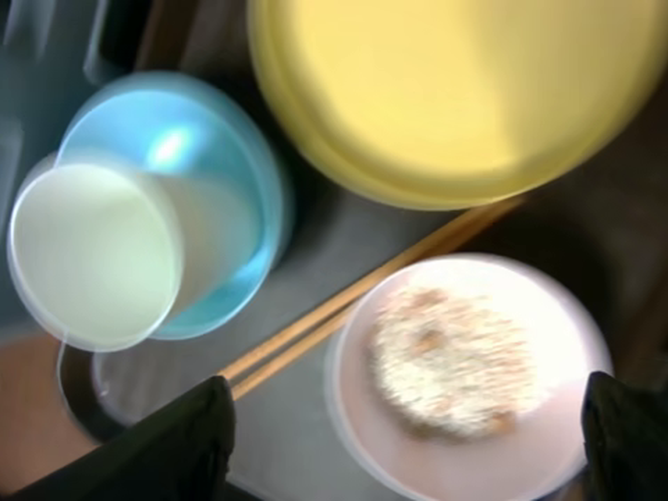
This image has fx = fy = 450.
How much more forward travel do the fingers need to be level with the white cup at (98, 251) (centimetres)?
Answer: 9.1 cm.
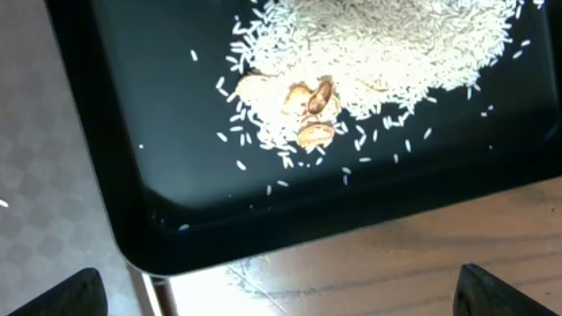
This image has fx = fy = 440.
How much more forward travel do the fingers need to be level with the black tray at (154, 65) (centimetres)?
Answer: 16.2 cm.
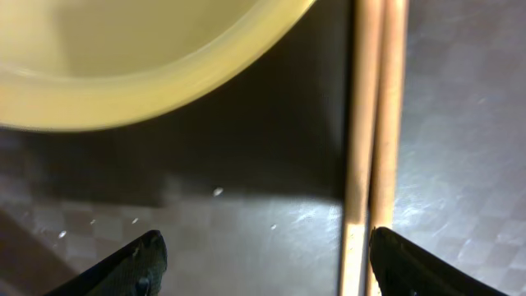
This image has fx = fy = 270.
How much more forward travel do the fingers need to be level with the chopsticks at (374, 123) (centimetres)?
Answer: 2.2 cm.
